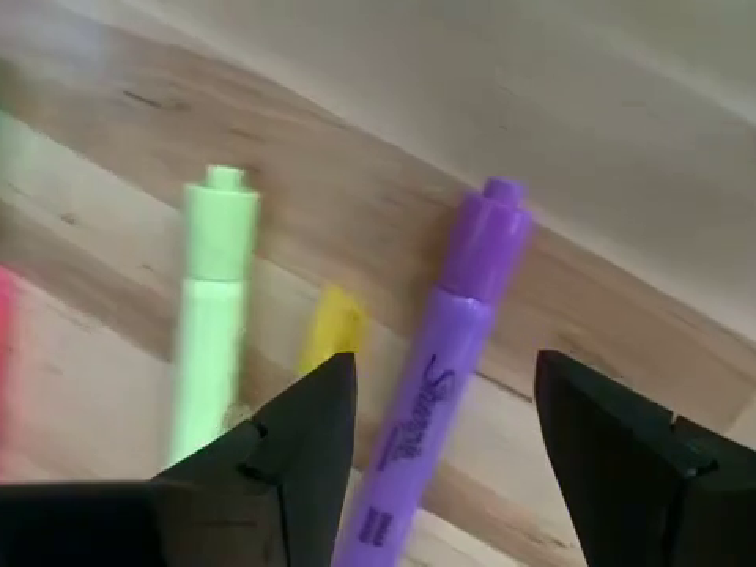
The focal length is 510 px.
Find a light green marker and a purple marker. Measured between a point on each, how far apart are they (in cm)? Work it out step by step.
Light green marker: at (224, 202), depth ≈ 13.2 cm
Purple marker: at (490, 235), depth ≈ 12.2 cm
Offset in the image plane ≈ 6.8 cm
Depth offset = 13.2 - 12.2 = 1.0 cm
Straight-line distance = √(offset in the image plane² + depth offset²) = √(6.8² + 1.0²) = 6.9 cm
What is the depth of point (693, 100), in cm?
12.2
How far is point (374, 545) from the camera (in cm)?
14.1
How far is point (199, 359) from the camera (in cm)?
14.0
